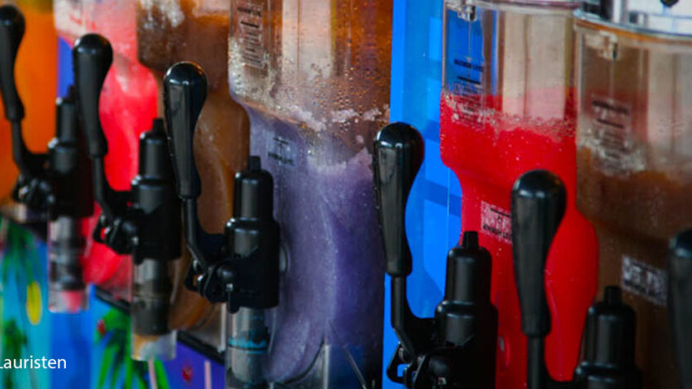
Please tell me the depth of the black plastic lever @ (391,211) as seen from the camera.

Around 1.53 metres.

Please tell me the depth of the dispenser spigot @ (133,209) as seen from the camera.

Around 1.83 metres.

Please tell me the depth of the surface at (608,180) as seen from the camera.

Around 1.41 metres.

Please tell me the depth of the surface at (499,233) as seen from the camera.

Around 1.54 metres.

